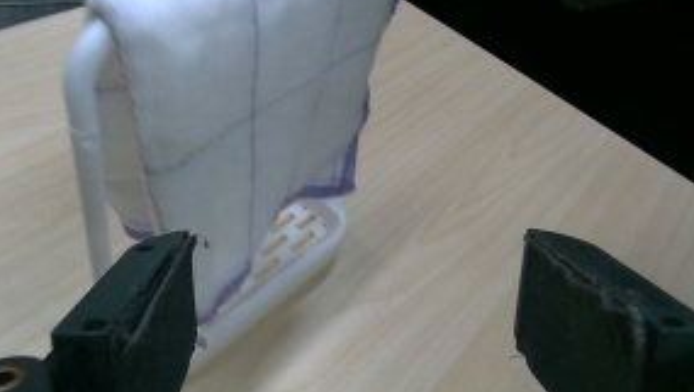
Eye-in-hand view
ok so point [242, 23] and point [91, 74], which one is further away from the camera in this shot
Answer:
point [242, 23]
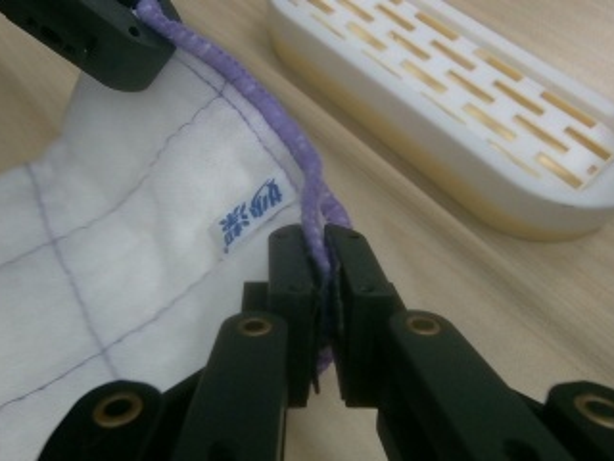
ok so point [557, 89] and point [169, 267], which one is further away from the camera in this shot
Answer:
point [557, 89]
